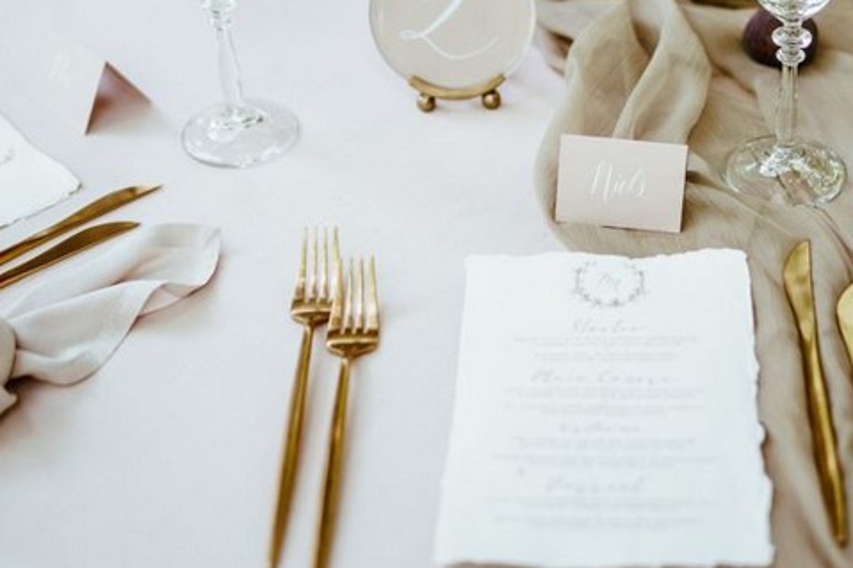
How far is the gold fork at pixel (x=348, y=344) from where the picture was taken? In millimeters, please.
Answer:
944
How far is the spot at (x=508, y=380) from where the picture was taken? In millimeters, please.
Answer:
928
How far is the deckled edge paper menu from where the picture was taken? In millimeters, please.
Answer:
907
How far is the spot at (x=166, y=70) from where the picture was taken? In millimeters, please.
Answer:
1155
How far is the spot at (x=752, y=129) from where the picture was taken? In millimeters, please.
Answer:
1091
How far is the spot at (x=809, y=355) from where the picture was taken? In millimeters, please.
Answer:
932
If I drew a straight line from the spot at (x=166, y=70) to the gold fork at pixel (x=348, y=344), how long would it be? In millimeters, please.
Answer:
268
